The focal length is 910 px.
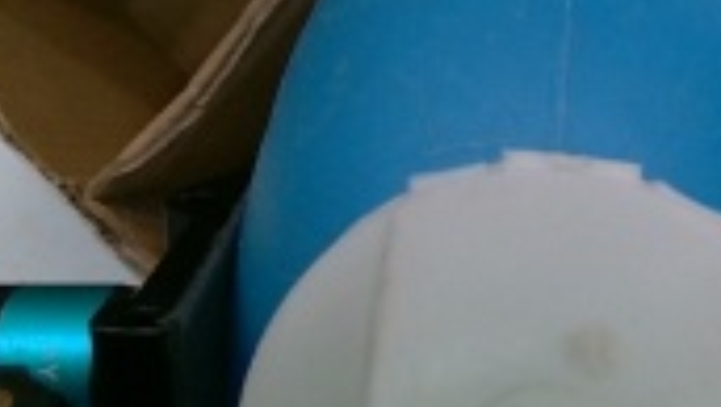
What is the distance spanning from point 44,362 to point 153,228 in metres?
0.102

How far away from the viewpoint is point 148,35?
1.108ft

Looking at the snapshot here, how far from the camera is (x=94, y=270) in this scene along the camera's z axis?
0.357 m

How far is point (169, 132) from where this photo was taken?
0.173 metres

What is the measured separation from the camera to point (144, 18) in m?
0.343

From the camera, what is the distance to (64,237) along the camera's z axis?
0.359 metres

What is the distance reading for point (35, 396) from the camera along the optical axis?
75 millimetres

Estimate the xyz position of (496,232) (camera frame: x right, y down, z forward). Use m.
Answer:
(0.010, 0.002, 0.064)

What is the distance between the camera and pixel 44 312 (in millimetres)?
88

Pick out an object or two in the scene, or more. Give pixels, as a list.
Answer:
- bottle (551,56)

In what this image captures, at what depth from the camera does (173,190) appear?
0.661ft

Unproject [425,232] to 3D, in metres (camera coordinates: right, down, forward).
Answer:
(0.005, 0.002, 0.065)
